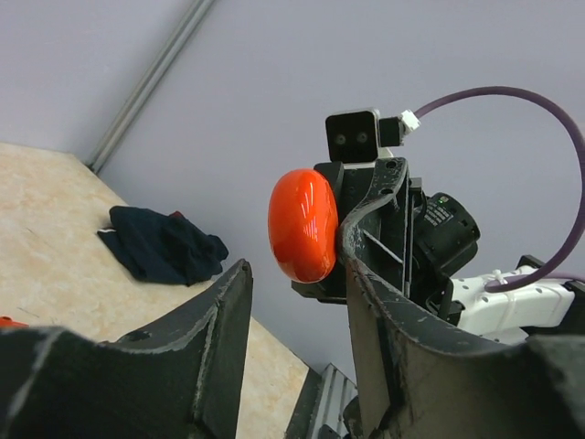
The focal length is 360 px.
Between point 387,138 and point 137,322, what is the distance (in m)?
0.418

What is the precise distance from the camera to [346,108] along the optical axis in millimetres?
748

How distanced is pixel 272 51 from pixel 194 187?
34.9 centimetres

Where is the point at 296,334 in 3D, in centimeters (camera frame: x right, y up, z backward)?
(-0.1, -25.4, -79.4)

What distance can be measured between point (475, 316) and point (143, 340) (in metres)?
0.371

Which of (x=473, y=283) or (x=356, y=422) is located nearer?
(x=473, y=283)

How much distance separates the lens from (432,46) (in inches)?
27.82

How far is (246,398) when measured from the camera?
0.517m

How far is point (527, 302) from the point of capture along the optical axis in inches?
15.49

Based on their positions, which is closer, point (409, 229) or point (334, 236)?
point (334, 236)

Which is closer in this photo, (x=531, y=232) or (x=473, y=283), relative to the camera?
(x=473, y=283)

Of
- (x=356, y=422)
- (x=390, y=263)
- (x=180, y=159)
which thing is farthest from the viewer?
(x=180, y=159)

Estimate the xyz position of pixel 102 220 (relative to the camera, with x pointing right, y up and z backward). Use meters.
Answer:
(-0.359, -0.001, -0.656)

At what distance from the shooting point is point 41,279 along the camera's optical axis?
0.446 m

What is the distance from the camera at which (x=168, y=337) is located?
7.3 cm

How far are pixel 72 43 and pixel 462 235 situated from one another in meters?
0.708

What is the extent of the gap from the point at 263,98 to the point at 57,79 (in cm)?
39.2

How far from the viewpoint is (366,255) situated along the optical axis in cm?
19.6

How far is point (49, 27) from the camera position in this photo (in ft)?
1.899

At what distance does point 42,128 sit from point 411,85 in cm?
74.1

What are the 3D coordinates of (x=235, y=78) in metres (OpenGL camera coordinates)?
(-0.138, 0.316, -0.792)

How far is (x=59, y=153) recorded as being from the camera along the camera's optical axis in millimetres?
767

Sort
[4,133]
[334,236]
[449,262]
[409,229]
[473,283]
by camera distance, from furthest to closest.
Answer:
1. [4,133]
2. [473,283]
3. [449,262]
4. [409,229]
5. [334,236]
